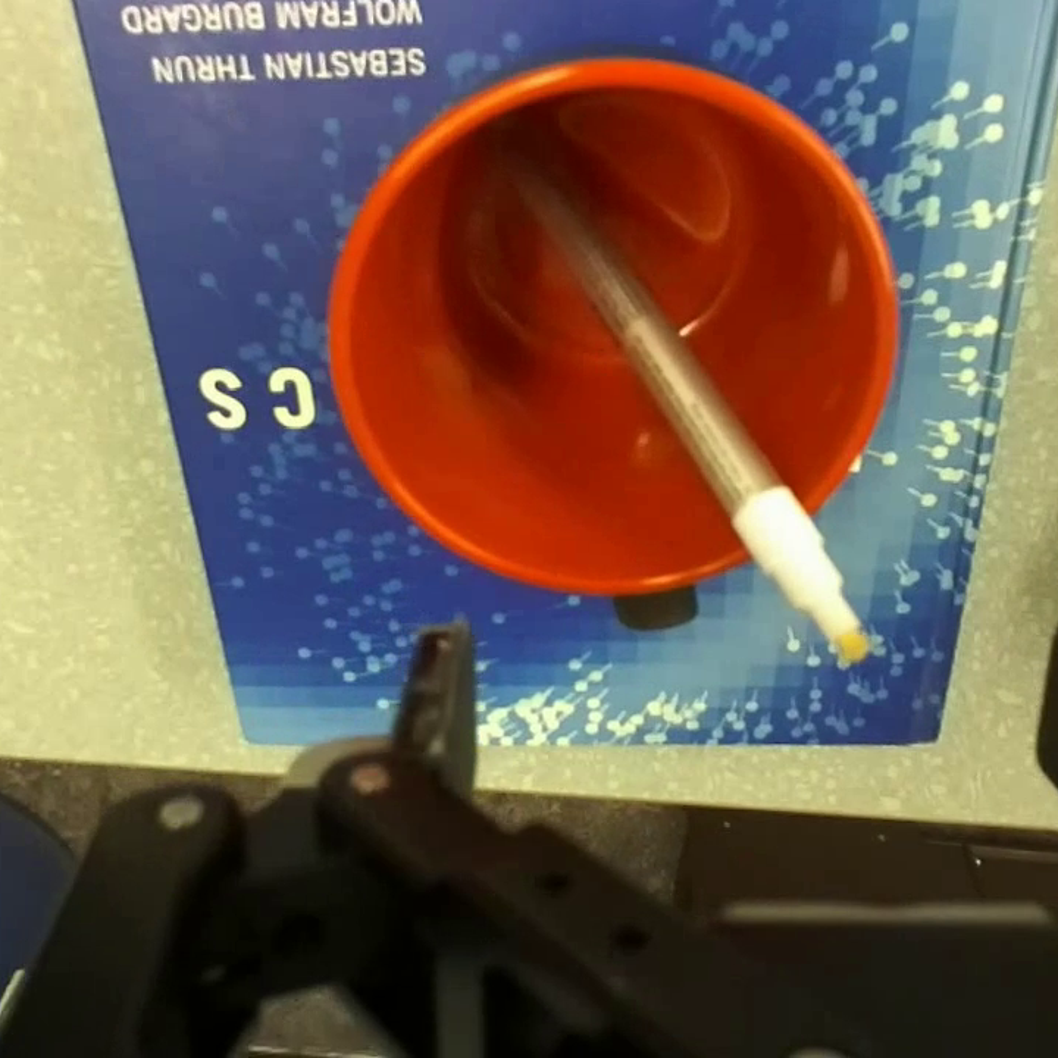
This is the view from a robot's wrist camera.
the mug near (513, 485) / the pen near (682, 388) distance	4 centimeters
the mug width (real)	9 centimeters
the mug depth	21 centimeters
